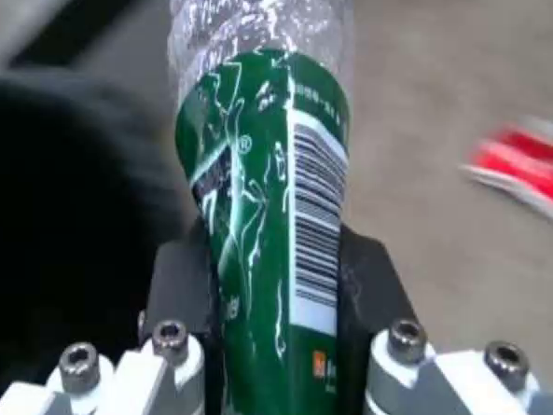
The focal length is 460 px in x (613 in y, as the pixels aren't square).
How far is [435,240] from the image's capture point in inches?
25.59

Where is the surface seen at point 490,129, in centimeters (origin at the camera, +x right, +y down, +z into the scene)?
(32.5, -8.9, 75.2)

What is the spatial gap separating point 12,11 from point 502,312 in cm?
67.9

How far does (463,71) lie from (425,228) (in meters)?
0.29

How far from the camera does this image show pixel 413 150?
0.75 meters

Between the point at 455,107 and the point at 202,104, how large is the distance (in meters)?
0.75

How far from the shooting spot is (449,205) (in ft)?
2.23

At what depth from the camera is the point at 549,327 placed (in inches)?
21.93

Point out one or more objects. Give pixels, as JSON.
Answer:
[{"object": "clear green-labelled plastic bottle", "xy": [261, 214]}]

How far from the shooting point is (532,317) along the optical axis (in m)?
0.57

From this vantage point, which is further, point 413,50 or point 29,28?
point 413,50

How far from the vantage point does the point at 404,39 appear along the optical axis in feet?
3.03

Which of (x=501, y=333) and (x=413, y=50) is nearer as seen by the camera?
(x=501, y=333)

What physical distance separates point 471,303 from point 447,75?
371 mm

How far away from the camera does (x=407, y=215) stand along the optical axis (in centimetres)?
68.2

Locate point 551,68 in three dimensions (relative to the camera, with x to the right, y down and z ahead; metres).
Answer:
(0.442, -0.168, 0.808)

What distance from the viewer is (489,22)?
91.0 cm

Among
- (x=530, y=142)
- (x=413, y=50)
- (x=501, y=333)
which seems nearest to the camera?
(x=501, y=333)
